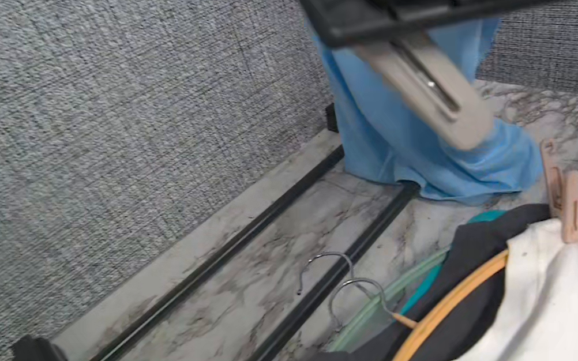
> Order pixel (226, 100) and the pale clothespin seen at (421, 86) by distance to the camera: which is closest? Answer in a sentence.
Of pixel (226, 100) and the pale clothespin seen at (421, 86), the camera is closer to the pale clothespin seen at (421, 86).
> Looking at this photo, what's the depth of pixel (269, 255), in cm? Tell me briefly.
The camera is separated from pixel (269, 255) by 52.0 cm.
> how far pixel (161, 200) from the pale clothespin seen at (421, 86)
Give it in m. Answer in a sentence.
From pixel (161, 200) to the pale clothespin seen at (421, 86) it is 0.585 m.
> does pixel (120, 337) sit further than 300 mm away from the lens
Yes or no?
yes
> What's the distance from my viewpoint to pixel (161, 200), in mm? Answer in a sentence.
From where the picture was taken, pixel (161, 200) is about 631 mm away.
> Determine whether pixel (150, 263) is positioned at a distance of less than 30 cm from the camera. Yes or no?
no
